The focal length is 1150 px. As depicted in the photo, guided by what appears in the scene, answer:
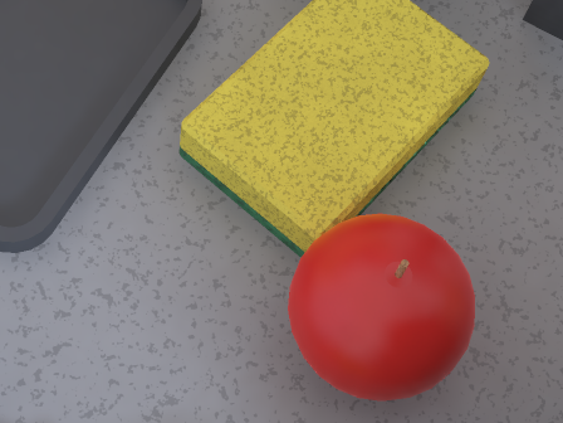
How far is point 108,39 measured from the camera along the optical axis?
0.478 meters

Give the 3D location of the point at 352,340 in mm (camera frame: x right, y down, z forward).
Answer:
(23, 42, 384)

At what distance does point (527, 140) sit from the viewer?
48.4 centimetres

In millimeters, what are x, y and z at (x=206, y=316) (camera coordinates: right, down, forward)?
(-28, 39, 435)

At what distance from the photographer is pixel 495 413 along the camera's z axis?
43.3cm

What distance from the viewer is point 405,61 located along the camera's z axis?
463 mm

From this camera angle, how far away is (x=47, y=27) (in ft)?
1.564

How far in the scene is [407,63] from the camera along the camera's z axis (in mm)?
463

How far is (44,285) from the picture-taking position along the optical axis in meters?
0.432

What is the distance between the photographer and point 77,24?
18.86 inches

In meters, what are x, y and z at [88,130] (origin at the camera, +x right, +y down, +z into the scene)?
(-0.078, -0.033, 0.459)

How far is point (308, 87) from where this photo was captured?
17.82 inches
